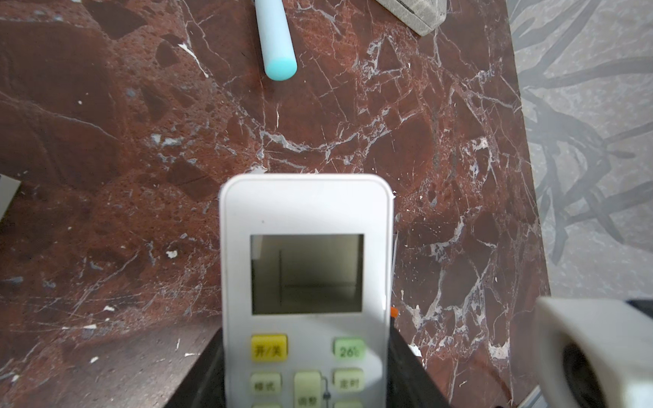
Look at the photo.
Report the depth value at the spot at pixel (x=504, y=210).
443 mm

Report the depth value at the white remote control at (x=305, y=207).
78 mm

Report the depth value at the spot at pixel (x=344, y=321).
84 mm

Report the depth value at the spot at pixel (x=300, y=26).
238 mm

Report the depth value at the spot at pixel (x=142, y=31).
163 mm

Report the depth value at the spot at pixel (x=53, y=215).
132 mm

